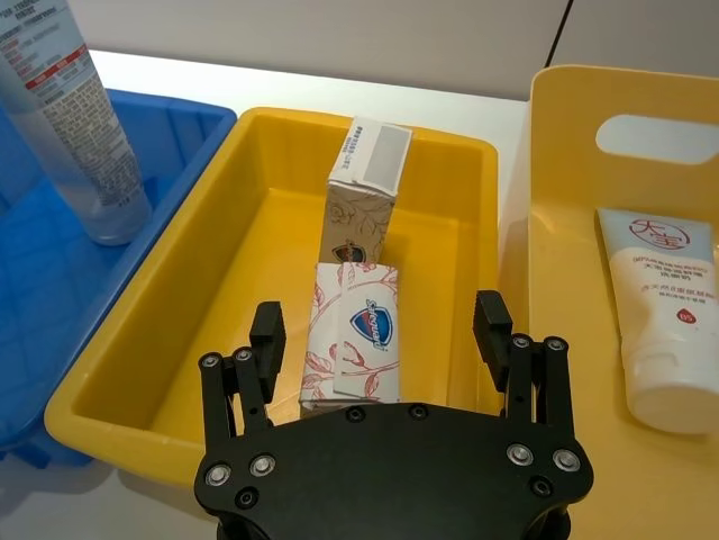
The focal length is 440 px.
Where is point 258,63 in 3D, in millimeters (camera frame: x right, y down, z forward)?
(-115, -229, 492)

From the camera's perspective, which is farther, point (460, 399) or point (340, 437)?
point (460, 399)

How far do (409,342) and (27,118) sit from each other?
0.237 meters

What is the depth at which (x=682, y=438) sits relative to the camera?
0.256m

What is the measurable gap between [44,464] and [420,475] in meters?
0.209

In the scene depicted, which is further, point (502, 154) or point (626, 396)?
point (502, 154)

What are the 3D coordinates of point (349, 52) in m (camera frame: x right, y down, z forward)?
(-0.013, -0.230, 0.469)

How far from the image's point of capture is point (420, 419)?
0.116 meters

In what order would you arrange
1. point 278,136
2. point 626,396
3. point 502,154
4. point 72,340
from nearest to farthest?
point 72,340 < point 626,396 < point 278,136 < point 502,154

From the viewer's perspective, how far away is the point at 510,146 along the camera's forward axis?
42.2cm

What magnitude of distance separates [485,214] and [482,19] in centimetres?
26.9

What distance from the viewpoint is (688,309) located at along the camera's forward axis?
0.849ft

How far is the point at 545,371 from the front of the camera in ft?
0.477

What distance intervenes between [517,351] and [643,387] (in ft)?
0.459

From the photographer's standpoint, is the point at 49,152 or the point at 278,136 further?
the point at 278,136

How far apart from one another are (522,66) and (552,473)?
0.453m

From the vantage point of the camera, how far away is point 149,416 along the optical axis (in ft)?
0.761

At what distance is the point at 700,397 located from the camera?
0.228 metres

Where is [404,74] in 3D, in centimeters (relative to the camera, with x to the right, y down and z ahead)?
(4.7, -21.1, 48.1)

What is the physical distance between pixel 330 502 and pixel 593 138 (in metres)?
0.307

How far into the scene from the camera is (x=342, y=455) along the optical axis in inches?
4.25

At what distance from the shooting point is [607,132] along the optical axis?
440mm

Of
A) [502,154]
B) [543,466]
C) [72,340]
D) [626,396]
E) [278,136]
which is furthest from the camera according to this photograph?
[502,154]
